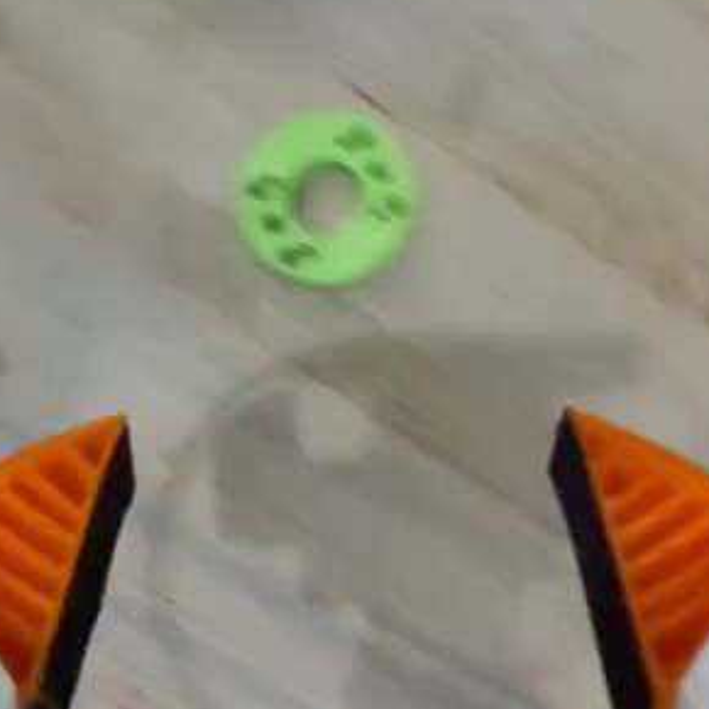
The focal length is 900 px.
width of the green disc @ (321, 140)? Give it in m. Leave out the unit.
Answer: 0.09
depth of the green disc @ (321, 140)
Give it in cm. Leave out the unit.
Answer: 44
